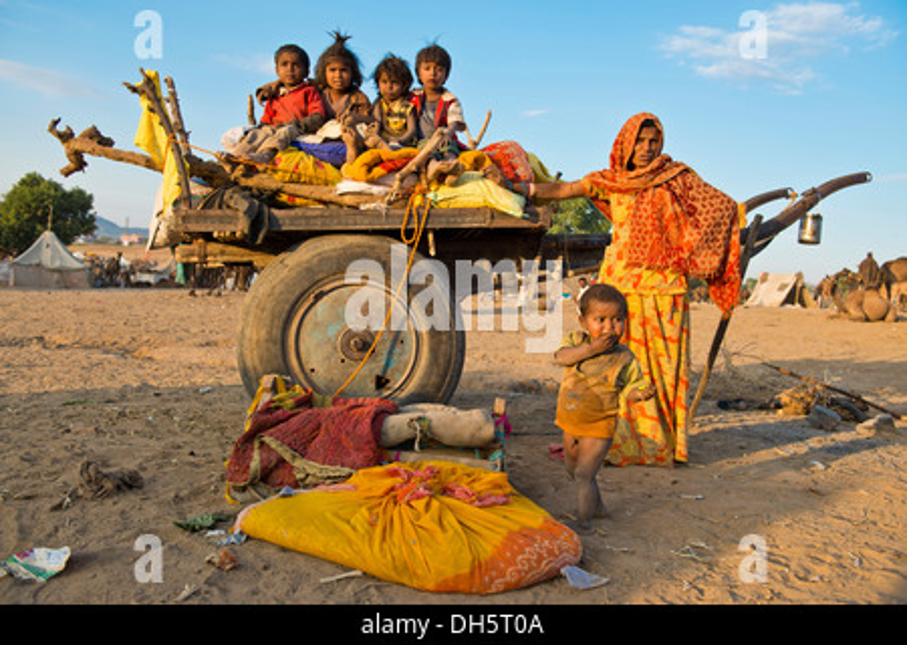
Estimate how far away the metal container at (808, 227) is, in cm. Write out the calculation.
Edge pixels: (810, 212), (810, 245)
Real span ≈ 24.4 cm
Apparent span = 245 − 212 = 33 px
Focal length ≈ 640 px
Depth = focal length × real span ÷ apparent span = 640 × 24.4 ÷ 33 = 473.2 cm
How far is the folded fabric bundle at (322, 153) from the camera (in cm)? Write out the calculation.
Edge pixels: (294, 141), (345, 162)
Real span ≈ 38.4 cm
Apparent span = √((345 − 294)² + (162 − 141)²) = 55 px
Depth = focal length × real span ÷ apparent span = 640 × 38.4 ÷ 55 = 446.8 cm
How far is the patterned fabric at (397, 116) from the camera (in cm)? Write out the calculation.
Edge pixels: (397, 99), (397, 139)
Real span ≈ 29.0 cm
Apparent span = 139 − 99 = 40 px
Depth = focal length × real span ÷ apparent span = 640 × 29.0 ÷ 40 = 464.0 cm
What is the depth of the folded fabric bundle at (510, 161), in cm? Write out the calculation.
Edge pixels: (496, 142), (530, 182)
Real span ≈ 36.3 cm
Apparent span = √((530 − 496)² + (182 − 142)²) = 52 px
Depth = focal length × real span ÷ apparent span = 640 × 36.3 ÷ 52 = 446.8 cm
